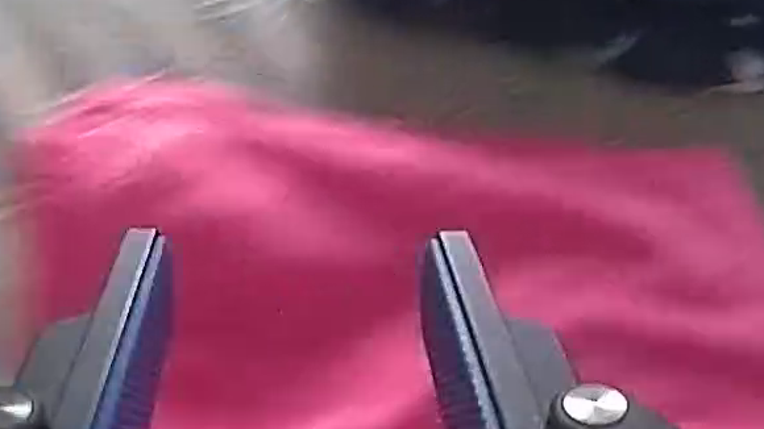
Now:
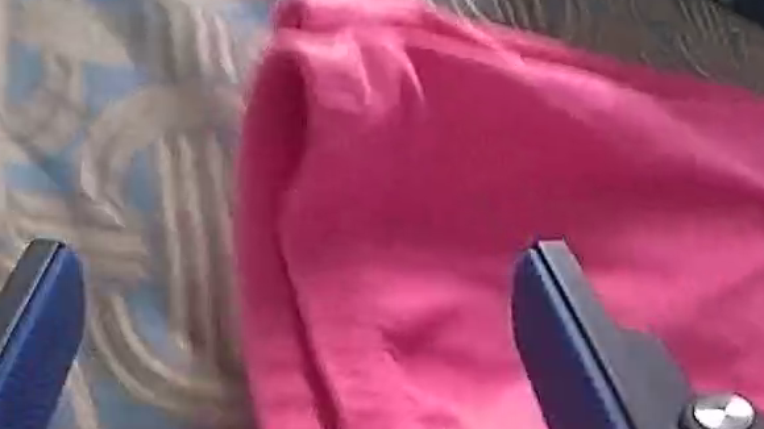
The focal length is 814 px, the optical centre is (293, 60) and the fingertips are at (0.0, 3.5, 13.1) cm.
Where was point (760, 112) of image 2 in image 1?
[633, 162]
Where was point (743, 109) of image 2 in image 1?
[611, 162]
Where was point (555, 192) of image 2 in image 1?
[386, 252]
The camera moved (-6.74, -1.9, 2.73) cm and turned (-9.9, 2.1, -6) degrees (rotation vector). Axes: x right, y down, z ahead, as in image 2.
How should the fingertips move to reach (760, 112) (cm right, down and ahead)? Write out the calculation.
Same point in image 1: (633, 162)
Lens distortion: too large to triangulate
Depth ~ 28.1 cm
Right of the camera ~ 18.3 cm
Down from the camera ~ 2.1 cm
From the fingertips = (right, down, depth) - fingertips = (18.3, 2.1, 28.1) - (0.0, 3.5, 13.1) = (18.3, -1.4, 15.0) cm
Would the fingertips close on that exact spot? no
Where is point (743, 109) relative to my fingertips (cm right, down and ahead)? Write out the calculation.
Same point in image 1: (611, 162)
Lens distortion: too large to triangulate
Depth ~ 27.6 cm
Right of the camera ~ 17.2 cm
Down from the camera ~ 1.9 cm
From the fingertips = (right, down, depth) - fingertips = (17.2, 1.9, 27.6) - (0.0, 3.5, 13.1) = (17.2, -1.6, 14.5) cm
Would the fingertips close on that exact spot? no
